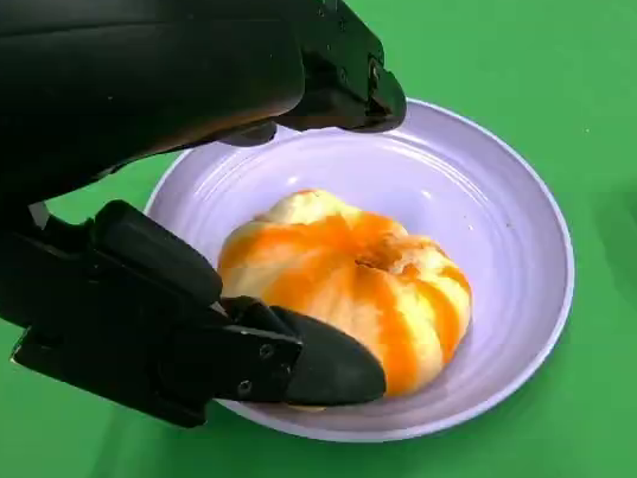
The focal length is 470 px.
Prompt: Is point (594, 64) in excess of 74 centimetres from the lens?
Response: no

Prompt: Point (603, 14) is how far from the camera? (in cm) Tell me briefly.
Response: Measured from the camera, point (603, 14) is 39.0 centimetres away.

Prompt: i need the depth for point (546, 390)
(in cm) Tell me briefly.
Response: Point (546, 390) has a depth from the camera of 19.9 centimetres.

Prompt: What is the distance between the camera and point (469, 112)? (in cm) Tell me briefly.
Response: The z-distance from the camera to point (469, 112) is 30.9 centimetres.

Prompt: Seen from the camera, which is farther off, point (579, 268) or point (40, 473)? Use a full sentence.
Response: In terms of distance to the camera, between point (579, 268) and point (40, 473) the larger belongs to point (579, 268).

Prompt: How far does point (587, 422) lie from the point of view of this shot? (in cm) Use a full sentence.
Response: Seen from the camera, point (587, 422) lies at a depth of 19.1 centimetres.

